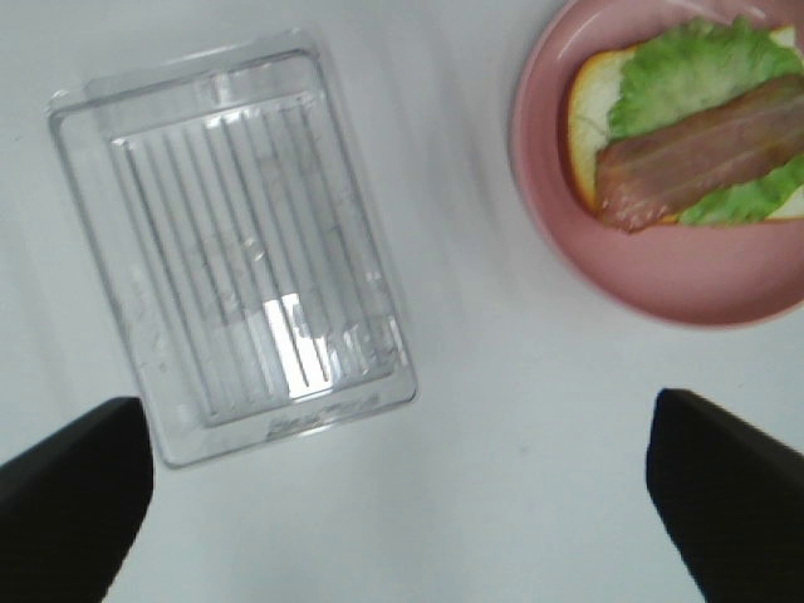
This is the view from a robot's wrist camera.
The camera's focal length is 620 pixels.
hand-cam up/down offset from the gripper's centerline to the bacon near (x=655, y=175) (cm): up 0.4
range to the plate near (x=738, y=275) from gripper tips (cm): 31.0
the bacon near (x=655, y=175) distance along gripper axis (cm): 22.4
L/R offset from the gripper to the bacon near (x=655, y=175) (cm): right 13.9
